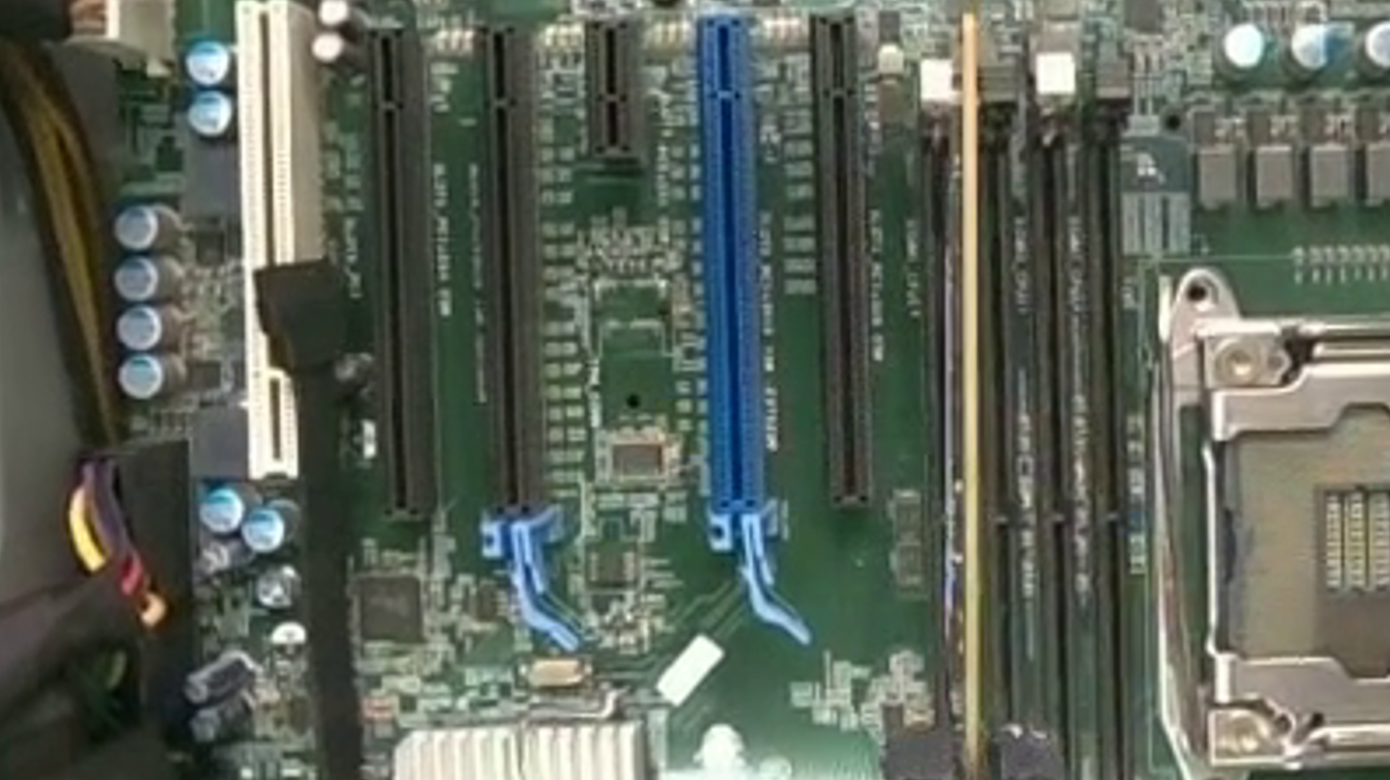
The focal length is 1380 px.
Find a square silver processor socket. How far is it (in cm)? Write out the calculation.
Location: (1360, 515)
Endpoints: (1349, 321), (1364, 765)
Span in pixels = √((1364 − 1349)² + (765 − 321)²) = 444 px
True span ≈ 8.4 cm
Depth = focal length × true span ÷ span in pixels = 1380 × 8.4 ÷ 444 = 26.1 cm
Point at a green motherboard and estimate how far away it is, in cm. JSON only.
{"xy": [638, 152], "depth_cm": 25.4}
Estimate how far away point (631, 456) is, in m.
0.26
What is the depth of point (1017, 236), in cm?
26.2
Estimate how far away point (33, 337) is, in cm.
24.6
